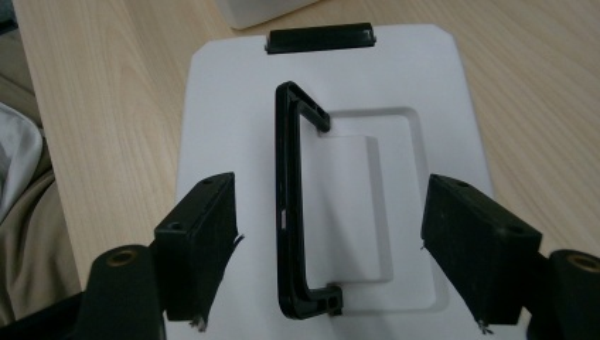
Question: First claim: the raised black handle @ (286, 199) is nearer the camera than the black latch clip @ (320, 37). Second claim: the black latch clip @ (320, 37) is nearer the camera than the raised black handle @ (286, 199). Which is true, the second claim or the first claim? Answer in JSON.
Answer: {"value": "the first claim"}

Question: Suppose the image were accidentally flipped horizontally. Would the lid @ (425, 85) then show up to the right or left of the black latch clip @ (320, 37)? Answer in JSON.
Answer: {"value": "left"}

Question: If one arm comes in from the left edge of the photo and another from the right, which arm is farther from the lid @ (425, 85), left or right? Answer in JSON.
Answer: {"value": "left"}

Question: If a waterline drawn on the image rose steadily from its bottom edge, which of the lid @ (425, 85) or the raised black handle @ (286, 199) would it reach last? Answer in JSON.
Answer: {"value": "the lid"}

